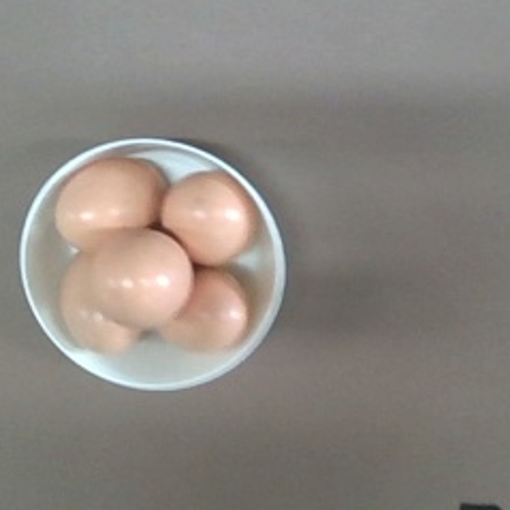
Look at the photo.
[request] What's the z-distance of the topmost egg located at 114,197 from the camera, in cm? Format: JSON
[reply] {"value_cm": 36.5}
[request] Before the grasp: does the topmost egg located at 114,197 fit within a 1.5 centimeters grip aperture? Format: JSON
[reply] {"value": false}
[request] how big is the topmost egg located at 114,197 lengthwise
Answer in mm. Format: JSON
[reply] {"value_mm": 51}
